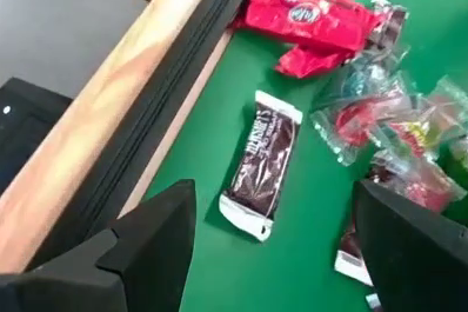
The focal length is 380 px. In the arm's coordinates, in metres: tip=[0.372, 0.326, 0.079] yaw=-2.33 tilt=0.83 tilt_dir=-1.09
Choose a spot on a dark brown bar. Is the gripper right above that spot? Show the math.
Dark brown bar: at (260, 164)
Going straight down, the gripper lands at: (206, 241)
Error right in the picture ≈ 0.024 m
Error up in the picture ≈ 0.040 m
Picture right, in the arm's axes = (cos(yaw), sin(yaw)) = (cos(-2.33), sin(-2.33)) = (-0.688, -0.725)
Picture up, in the arm's axes = (-sin(yaw), cos(yaw)) = (0.725, -0.688)
Move = error right · picture right + error up · picture up = 0.024 · (-0.688, -0.725) + 0.040 · (0.725, -0.688) = (0.012, -0.045) m
Target = tip + move = (0.372, 0.326) + (0.012, -0.045) = (0.384, 0.281) m
Distance to move = √(0.012² + (-0.045)²) = 0.047 m
Lined up (within 0.02 m)? 0.047 ≥ 0.02, so no
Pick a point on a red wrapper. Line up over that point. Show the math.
Red wrapper: at (313, 17)
Going straight down, the gripper lands at: (206, 241)
Error right in the picture ≈ 0.052 m
Error up in the picture ≈ 0.128 m
Picture right, in the arm's axes = (cos(yaw), sin(yaw)) = (cos(-2.33), sin(-2.33)) = (-0.688, -0.725)
Picture up, in the arm's axes = (-sin(yaw), cos(yaw)) = (0.725, -0.688)
Move = error right · picture right + error up · picture up = 0.052 · (-0.688, -0.725) + 0.128 · (0.725, -0.688) = (0.057, -0.126) m
Target = tip + move = (0.372, 0.326) + (0.057, -0.126) = (0.429, 0.200) m
Distance to move = √(0.057² + (-0.126)²) = 0.138 m
Already lined up (within 0.02 m)? 0.138 ≥ 0.02, so no
